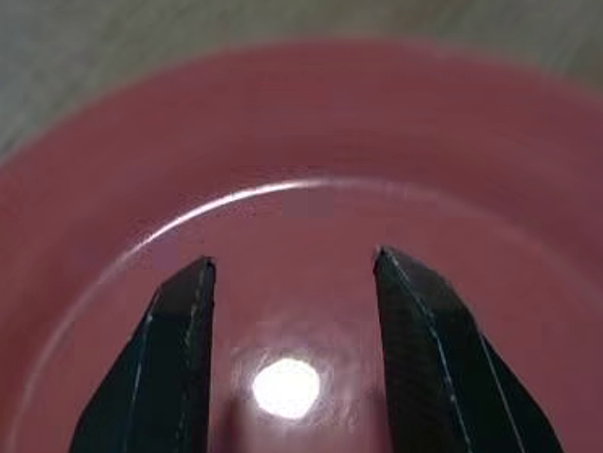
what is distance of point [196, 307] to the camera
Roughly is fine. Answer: About 87 millimeters
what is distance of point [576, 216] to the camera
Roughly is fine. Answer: About 151 millimeters
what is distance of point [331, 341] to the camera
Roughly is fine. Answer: About 142 millimeters
